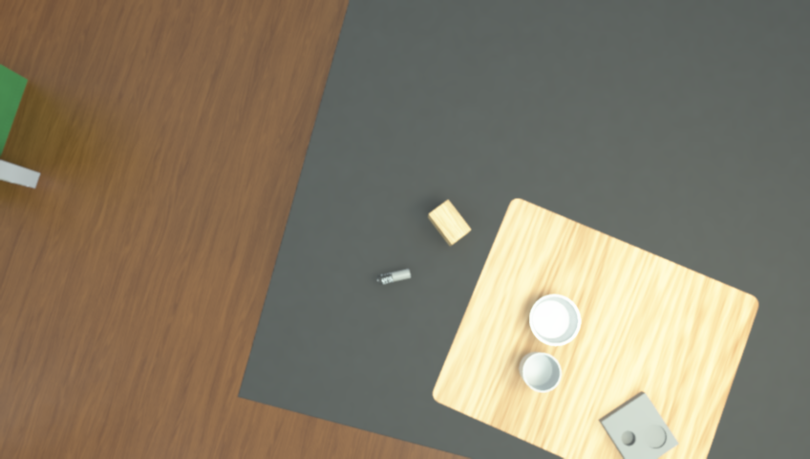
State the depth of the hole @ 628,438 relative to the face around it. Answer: 1 cm.
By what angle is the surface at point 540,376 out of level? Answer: 0°.
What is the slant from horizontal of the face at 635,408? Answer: 0°.
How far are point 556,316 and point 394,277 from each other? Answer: 26 cm.
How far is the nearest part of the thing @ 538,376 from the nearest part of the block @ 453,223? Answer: 20 cm.
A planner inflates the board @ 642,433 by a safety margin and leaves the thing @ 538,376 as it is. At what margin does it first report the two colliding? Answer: 9 cm.
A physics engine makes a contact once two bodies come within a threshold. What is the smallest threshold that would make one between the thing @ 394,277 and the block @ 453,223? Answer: 7 cm.
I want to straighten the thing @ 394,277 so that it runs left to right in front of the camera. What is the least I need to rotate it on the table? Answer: 12°.
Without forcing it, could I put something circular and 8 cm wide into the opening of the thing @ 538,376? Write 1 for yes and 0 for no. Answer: 0
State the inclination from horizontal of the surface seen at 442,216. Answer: 0°.
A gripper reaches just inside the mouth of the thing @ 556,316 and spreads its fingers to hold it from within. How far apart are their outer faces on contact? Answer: 7 cm.
